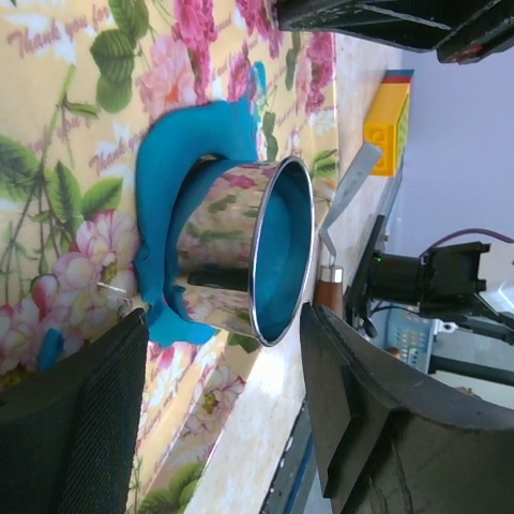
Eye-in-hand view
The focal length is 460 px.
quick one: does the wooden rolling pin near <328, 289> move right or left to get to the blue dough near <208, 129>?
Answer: left
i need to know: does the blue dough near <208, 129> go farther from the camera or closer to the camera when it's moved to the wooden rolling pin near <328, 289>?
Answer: farther
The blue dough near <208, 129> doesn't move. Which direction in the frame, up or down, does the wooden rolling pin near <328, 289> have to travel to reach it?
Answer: up
